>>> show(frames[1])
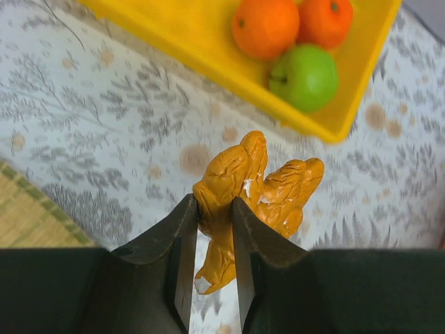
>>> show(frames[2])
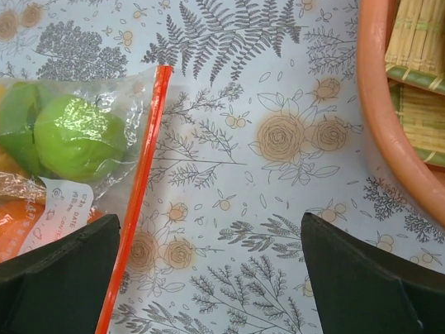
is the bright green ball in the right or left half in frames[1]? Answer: right
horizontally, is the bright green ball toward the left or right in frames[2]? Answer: left
